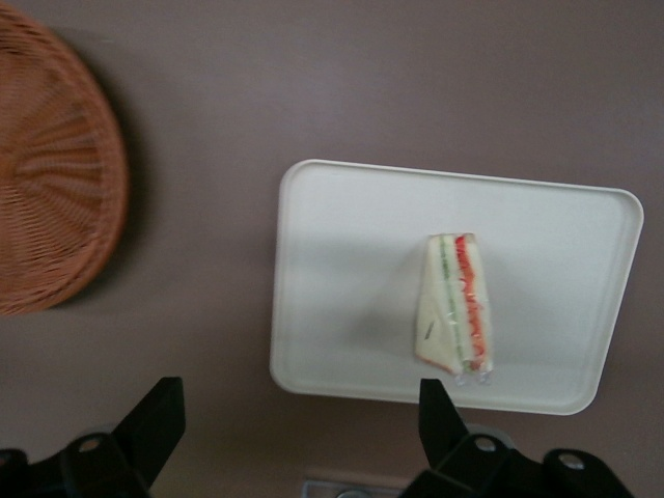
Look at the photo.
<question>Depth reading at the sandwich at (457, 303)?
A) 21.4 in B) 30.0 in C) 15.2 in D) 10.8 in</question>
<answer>C) 15.2 in</answer>
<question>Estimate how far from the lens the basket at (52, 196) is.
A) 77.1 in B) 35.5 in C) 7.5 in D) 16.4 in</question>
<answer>D) 16.4 in</answer>
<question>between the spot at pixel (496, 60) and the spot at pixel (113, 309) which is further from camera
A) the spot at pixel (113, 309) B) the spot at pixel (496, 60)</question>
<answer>A) the spot at pixel (113, 309)</answer>
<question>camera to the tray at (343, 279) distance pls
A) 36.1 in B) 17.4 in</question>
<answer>B) 17.4 in</answer>
